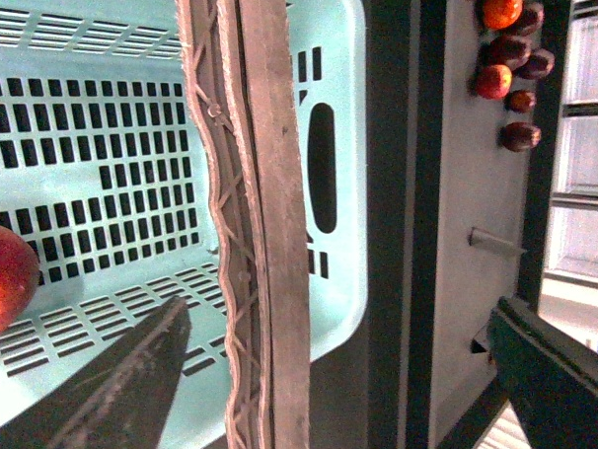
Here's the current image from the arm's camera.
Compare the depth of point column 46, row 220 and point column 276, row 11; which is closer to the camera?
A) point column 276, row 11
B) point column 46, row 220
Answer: A
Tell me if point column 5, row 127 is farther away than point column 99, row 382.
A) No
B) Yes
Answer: B
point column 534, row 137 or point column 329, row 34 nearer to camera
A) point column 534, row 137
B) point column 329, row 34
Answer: B
